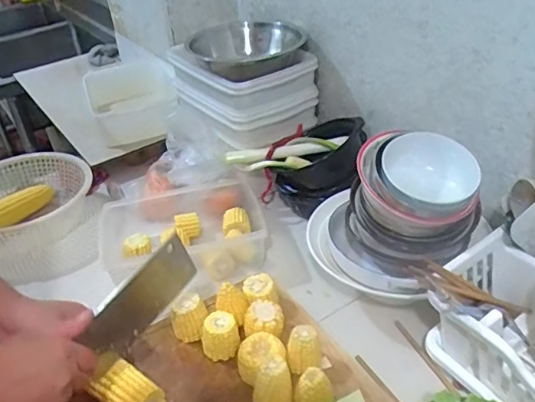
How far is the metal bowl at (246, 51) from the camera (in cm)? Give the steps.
Opposite edges: (195, 58), (306, 35)
Actual span ≈ 23.2 cm
Span in the image = √((306 - 195)² + (58 - 35)²) = 113 px
Focal length ≈ 510 px
Depth = focal length × actual span / span in the image = 510 × 23.2 / 113 = 104.7 cm
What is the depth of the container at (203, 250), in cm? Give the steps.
Opposite edges: (98, 238), (268, 238)
Actual span ≈ 32.5 cm
Span in the image = 268 - 98 = 170 px
Depth = focal length × actual span / span in the image = 510 × 32.5 / 170 = 97.5 cm
